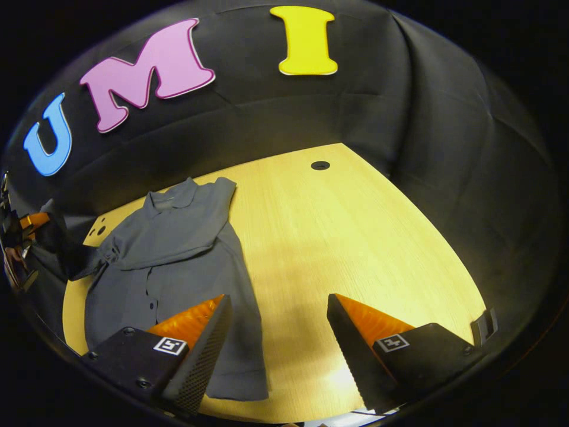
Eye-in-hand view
> How much distance separates the camera from the wooden table seen at (355, 237)?
1. 31.8 centimetres
2. 9.1 centimetres
3. 17.0 centimetres
1.
> Measure the straight-line distance from the spot at pixel (329, 108) to the spot at pixel (213, 236).
1. 51.8 centimetres
2. 27.7 centimetres
1.
> Tell me the distance from the camera to the spot at pixel (408, 232).
1. 29.8 centimetres
2. 45.9 centimetres
1.
